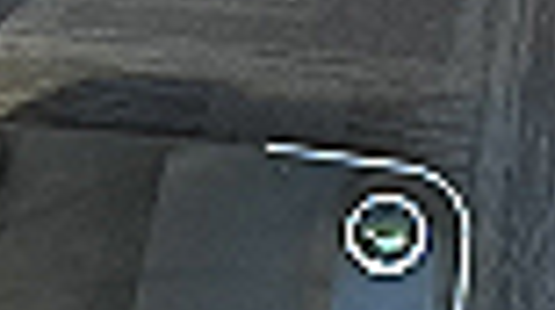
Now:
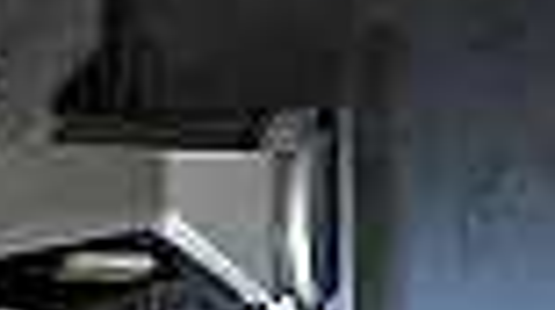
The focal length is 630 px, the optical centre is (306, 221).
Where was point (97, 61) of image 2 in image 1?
out of view
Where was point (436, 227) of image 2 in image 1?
out of view
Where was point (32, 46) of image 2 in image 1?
out of view
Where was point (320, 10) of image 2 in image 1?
out of view
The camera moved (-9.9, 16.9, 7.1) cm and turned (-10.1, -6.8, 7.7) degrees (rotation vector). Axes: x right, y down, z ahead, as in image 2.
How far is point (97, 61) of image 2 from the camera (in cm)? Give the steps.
Same point in image 1: out of view, so can't triangulate
Depth ≈ 45.7 cm
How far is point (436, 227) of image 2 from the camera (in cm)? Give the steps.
Same point in image 1: out of view, so can't triangulate
Depth ≈ 38.0 cm
